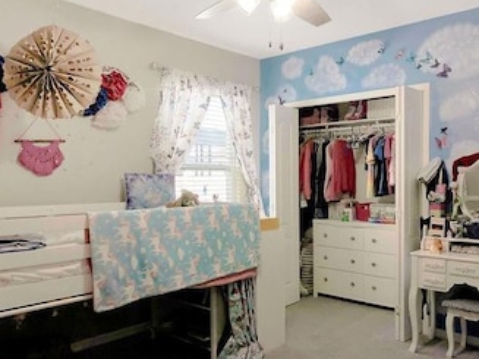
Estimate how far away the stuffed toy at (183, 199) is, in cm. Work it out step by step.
Edges: (167, 204), (199, 203)
Actual span ≈ 21.8 cm
Apparent span = √((199 - 167)² + (204 - 203)²) = 32 px
Focal length ≈ 450 px
Distance = focal length × actual span / apparent span = 450 × 21.8 / 32 = 306.6 cm
